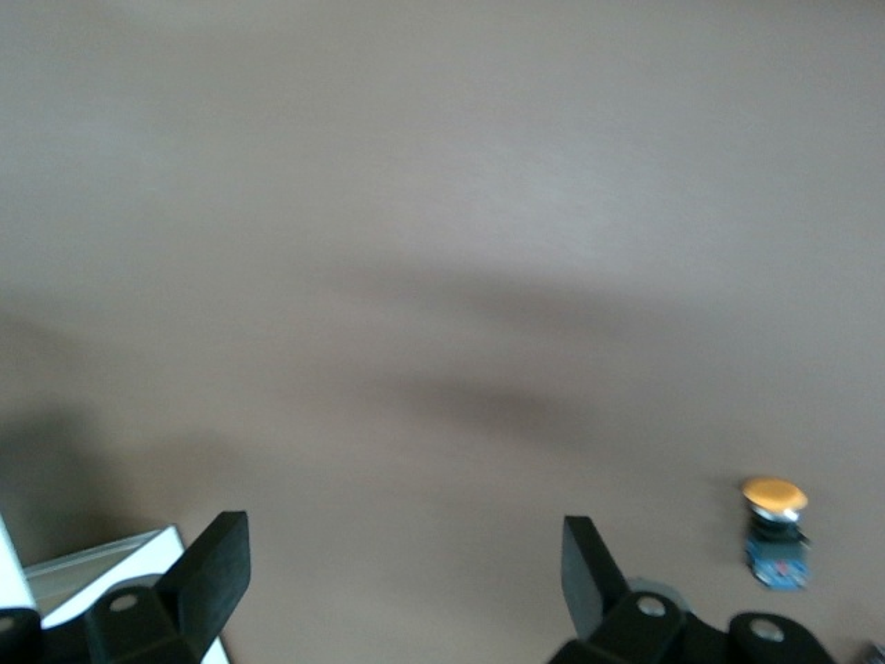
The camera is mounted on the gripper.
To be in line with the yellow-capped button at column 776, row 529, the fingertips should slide 27.0 cm right.
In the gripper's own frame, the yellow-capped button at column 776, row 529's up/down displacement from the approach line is 12.0 cm down.
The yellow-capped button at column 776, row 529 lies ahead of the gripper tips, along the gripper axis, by 23.3 cm.
